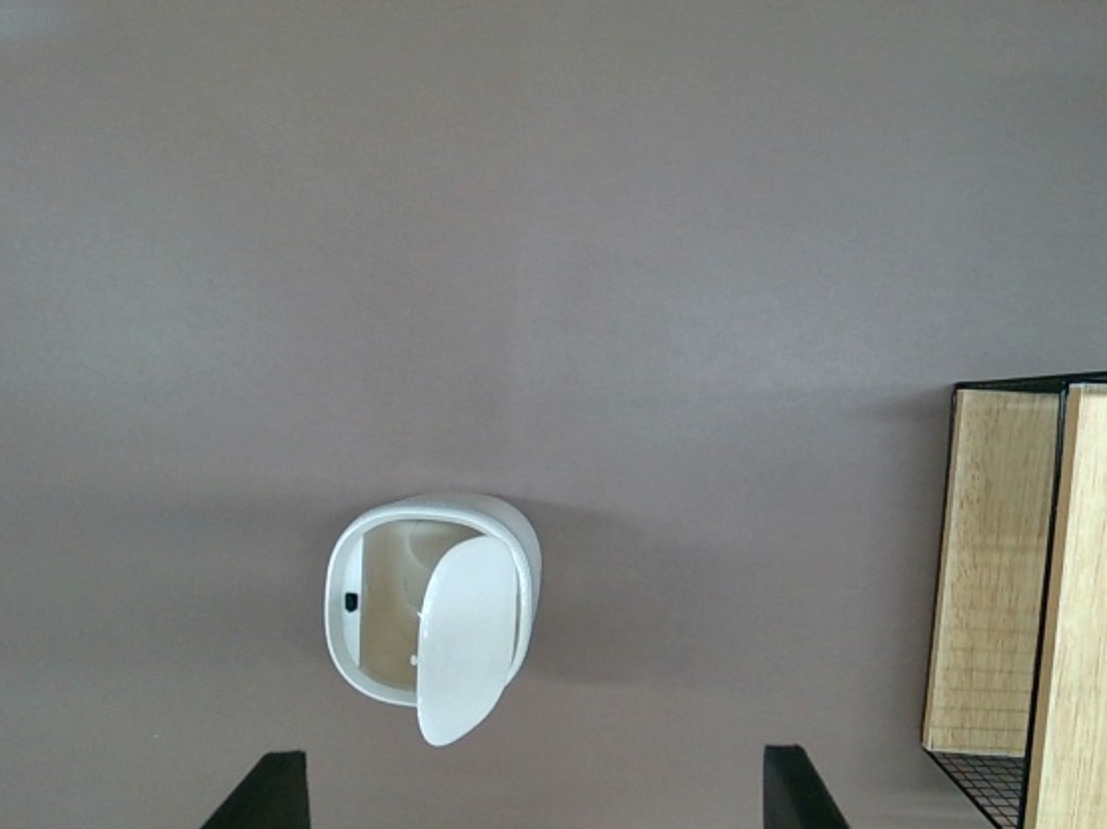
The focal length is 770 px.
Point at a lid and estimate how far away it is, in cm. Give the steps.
Location: (470, 598)
Edge pixels: (458, 737), (475, 538)
Size in the image = √((475 - 458)² + (737 - 538)²) = 200 px
Physical size ≈ 11.9 cm
Distance = focal length · physical size / size in the image = 770 · 11.9 / 200 = 45.8 cm
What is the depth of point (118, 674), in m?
0.651
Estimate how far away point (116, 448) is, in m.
0.633
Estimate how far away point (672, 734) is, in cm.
64.2
